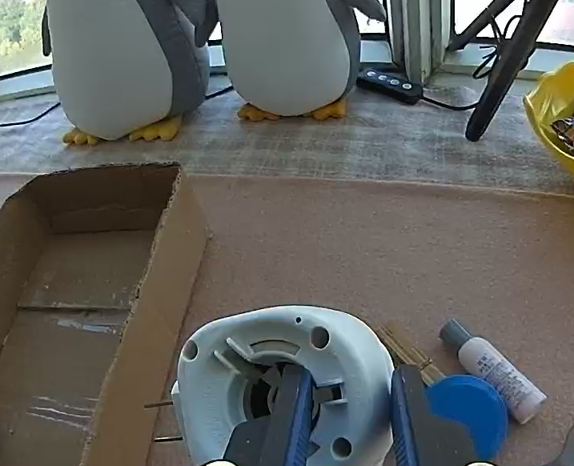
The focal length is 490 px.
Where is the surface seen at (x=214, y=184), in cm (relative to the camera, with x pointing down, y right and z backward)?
(-4.0, -6.1, -41.0)

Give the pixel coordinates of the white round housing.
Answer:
(268,377)

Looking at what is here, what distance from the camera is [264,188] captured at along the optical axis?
1.294 ft

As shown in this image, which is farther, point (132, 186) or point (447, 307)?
point (132, 186)

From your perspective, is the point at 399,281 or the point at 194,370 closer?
the point at 194,370

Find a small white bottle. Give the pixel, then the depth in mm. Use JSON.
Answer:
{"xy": [496, 377], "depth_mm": 232}

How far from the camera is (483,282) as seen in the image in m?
0.295

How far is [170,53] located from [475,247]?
1.068ft

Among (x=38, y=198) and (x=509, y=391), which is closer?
(x=509, y=391)

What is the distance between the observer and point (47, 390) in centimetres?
29.7

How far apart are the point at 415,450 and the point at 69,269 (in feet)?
1.148

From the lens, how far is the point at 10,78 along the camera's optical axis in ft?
2.226

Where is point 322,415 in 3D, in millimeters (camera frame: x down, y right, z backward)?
(43, 8, -112)

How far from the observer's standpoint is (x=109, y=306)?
335 millimetres

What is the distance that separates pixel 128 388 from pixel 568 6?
1.684 feet

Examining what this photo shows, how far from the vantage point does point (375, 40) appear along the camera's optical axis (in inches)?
19.71

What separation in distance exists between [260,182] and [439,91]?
0.199m

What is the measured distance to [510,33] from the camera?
0.375 metres

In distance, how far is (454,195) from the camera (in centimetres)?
35.0
